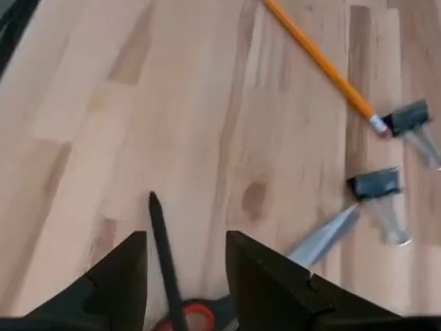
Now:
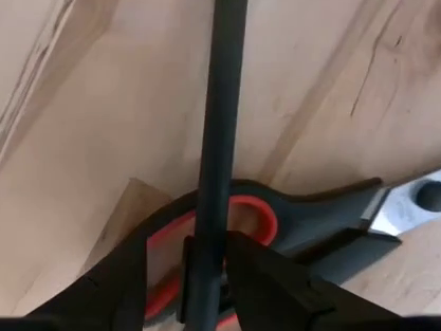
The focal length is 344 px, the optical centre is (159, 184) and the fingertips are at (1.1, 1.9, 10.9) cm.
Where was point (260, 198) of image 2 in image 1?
[202, 304]
